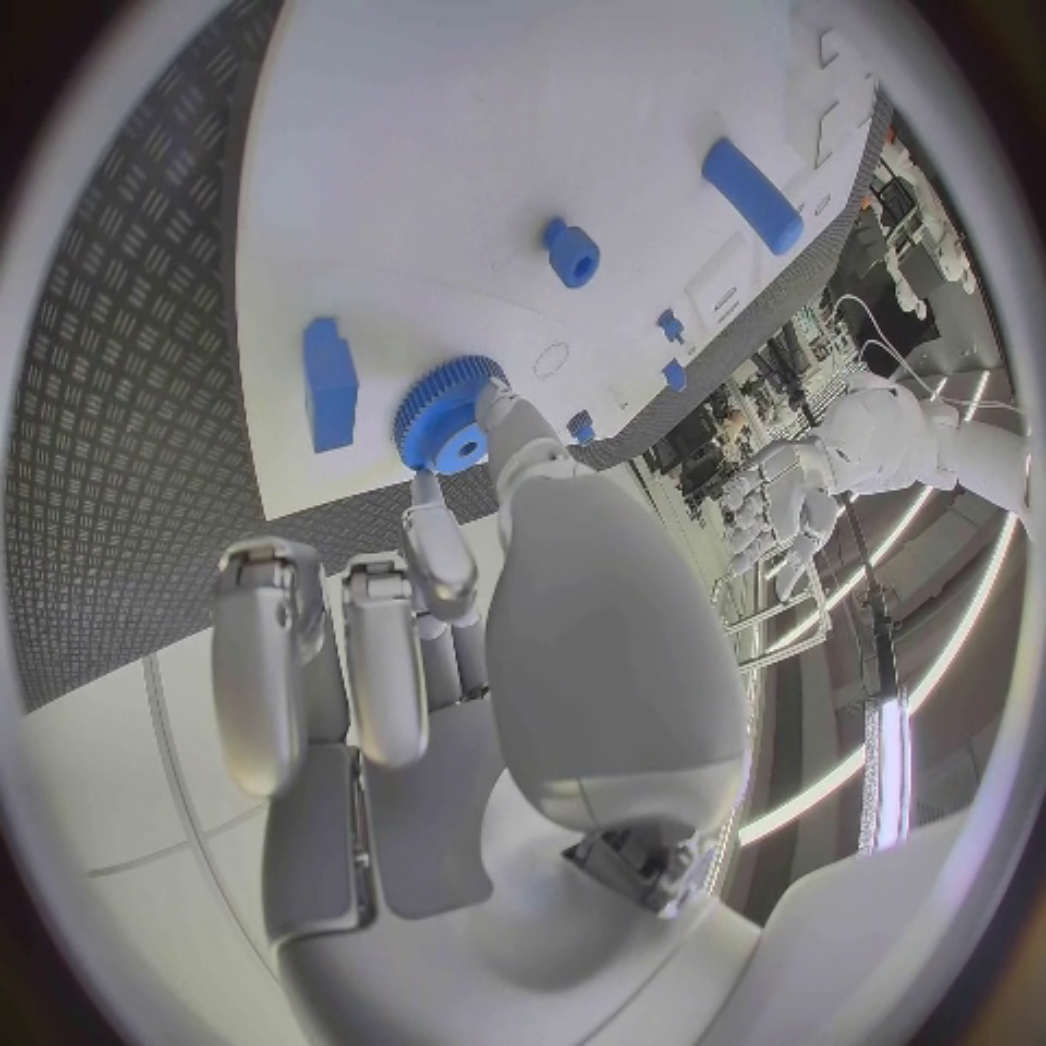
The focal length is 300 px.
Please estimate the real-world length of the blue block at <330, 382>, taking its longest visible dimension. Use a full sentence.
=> Measured along its longest side, the blue block at <330, 382> is about 1.3 inches.
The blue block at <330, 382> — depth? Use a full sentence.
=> The distance between the camera and the blue block at <330, 382> comes out to 2.6 inches.
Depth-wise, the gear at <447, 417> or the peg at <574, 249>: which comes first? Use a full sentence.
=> Depth-wise, of the gear at <447, 417> and the peg at <574, 249>, the nearer is the peg.
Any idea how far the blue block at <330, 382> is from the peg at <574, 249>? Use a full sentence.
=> Going straight from the blue block at <330, 382> to the peg at <574, 249> covers 2.9 inches.
